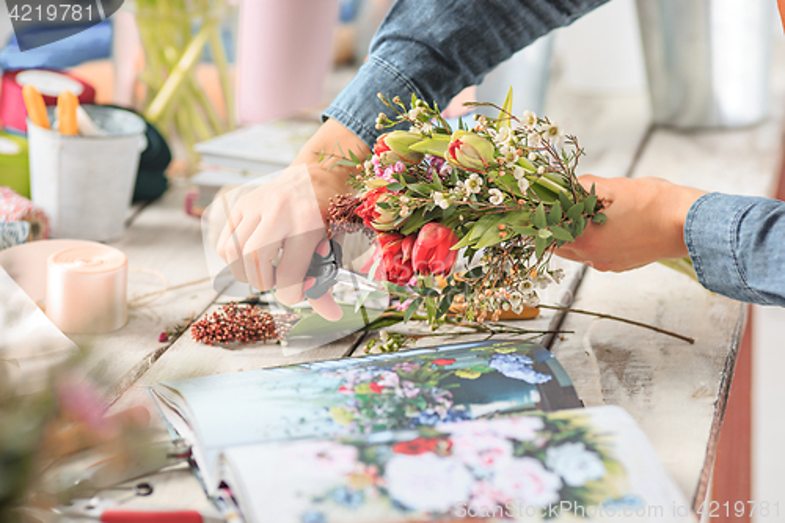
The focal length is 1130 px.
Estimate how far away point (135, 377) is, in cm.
89.3
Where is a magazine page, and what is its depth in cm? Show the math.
Location: (365, 394)
Endpoints: (164, 413), (565, 373)
Apparent size = √((565 - 164)² + (413 - 373)²) = 403 px
Physical size ≈ 28.5 cm
Depth = focal length × physical size / apparent size = 1130 × 28.5 / 403 = 79.9 cm
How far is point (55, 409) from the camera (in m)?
0.642
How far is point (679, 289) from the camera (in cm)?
106.1
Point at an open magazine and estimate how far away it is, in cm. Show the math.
Location: (408, 416)
Endpoints: (168, 426), (653, 454)
Apparent size = √((653 - 168)² + (454 - 426)²) = 486 px
Physical size ≈ 32.1 cm
Depth = focal length × physical size / apparent size = 1130 × 32.1 / 486 = 74.6 cm
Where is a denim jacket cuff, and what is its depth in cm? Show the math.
Location: (719, 245)
Endpoints: (708, 193), (732, 297)
Apparent size = √((732 - 708)² + (297 - 193)²) = 107 px
Physical size ≈ 8.1 cm
Depth = focal length × physical size / apparent size = 1130 × 8.1 / 107 = 85.5 cm
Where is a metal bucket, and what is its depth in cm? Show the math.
Location: (87, 175)
Endpoints: (62, 236), (113, 109)
Apparent size = √((113 - 62)² + (236 - 109)²) = 137 px
Physical size ≈ 13.0 cm
Depth = focal length × physical size / apparent size = 1130 × 13.0 / 137 = 107.2 cm
